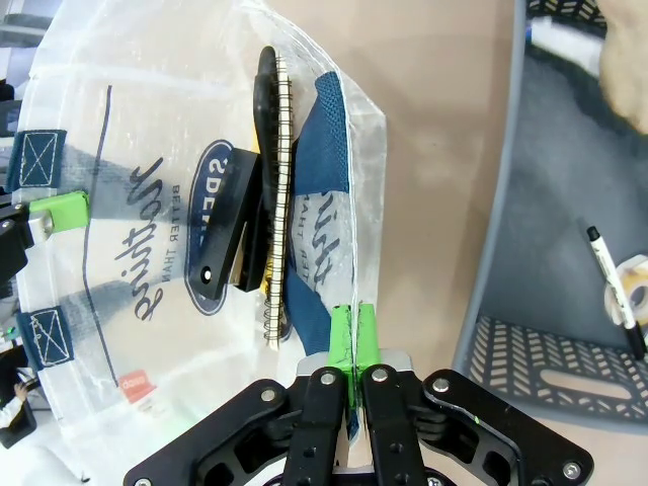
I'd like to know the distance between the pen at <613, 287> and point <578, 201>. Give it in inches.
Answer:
3.2
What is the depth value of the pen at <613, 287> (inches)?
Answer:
9.6
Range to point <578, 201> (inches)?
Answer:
10.6
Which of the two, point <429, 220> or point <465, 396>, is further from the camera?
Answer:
point <429, 220>
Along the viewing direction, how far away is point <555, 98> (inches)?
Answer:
10.4
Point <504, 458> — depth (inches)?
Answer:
2.9
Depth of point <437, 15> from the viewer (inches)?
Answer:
11.7
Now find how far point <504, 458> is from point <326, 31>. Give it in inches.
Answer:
15.4
